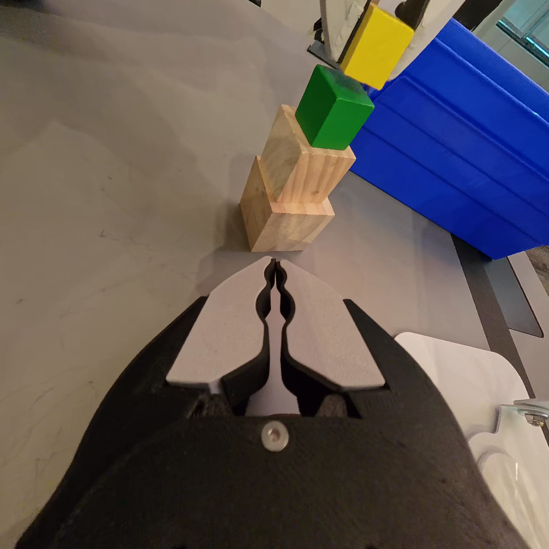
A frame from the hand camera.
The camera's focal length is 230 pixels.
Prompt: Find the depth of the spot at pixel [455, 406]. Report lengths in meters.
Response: 0.190 meters.

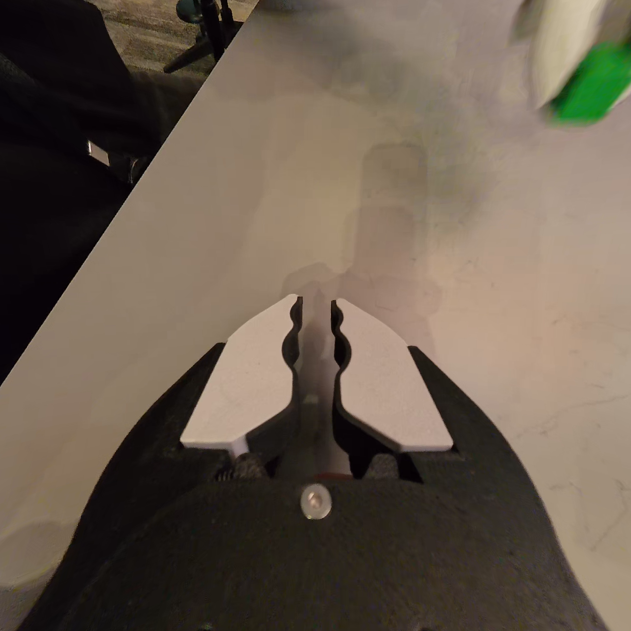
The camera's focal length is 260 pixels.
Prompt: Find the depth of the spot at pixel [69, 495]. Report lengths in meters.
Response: 0.126 meters.

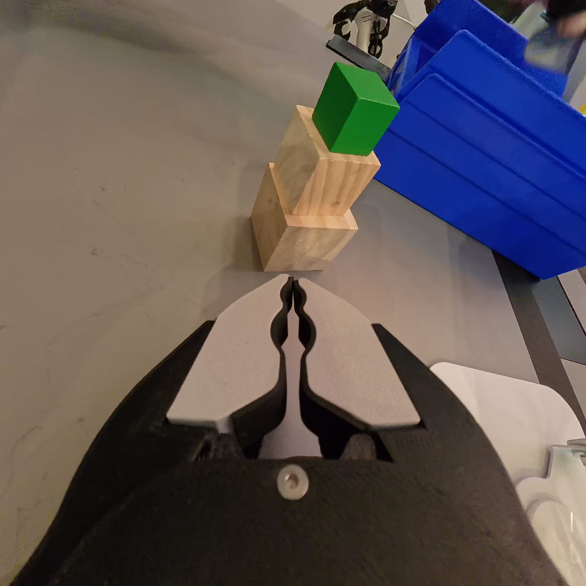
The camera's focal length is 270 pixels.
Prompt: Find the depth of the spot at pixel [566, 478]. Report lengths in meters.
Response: 0.193 meters.

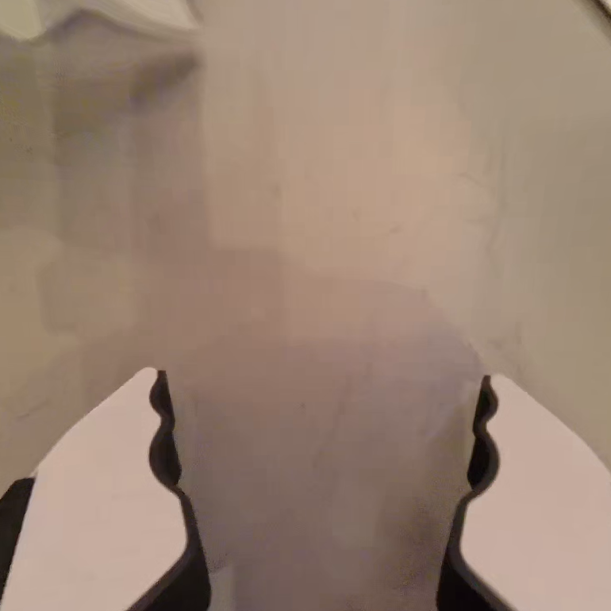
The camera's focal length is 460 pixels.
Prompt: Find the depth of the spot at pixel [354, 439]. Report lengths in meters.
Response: 0.140 meters.

